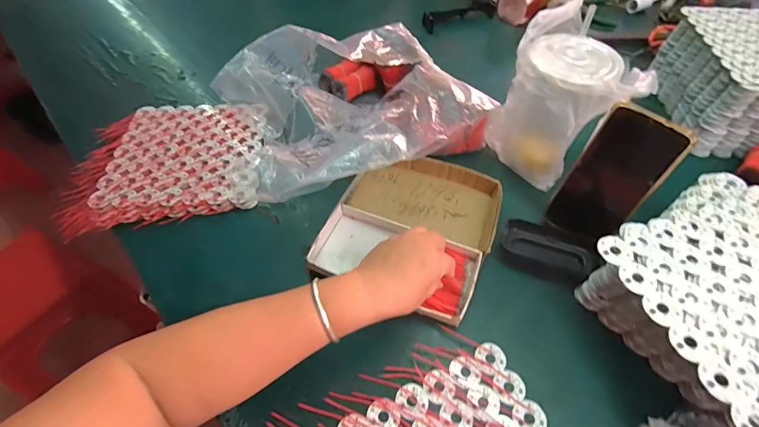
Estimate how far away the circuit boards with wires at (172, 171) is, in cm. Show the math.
Edges: (69, 178), (263, 146)
True span ≈ 29.0 cm
Span in pixels = sqrt((263 - 69)^2 + (178 - 146)^2) = 197 px
Focal length ≈ 380 px
Depth = focal length * true span / span in pixels = 380 * 29.0 / 197 = 55.9 cm
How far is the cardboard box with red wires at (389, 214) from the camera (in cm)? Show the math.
Edges: (341, 196), (488, 254)
True span ≈ 19.9 cm
Span in pixels = sqrt((488 - 341)^2 + (254 - 196)^2) = 158 px
Depth = focal length * true span / span in pixels = 380 * 19.9 / 158 = 47.9 cm
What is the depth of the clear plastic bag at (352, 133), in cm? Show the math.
Edges: (257, 178), (498, 102)
True span ≈ 38.4 cm
Span in pixels = sqrt((498 - 257)^2 + (178 - 102)^2) = 253 px
Depth = focal length * true span / span in pixels = 380 * 38.4 / 253 = 57.7 cm
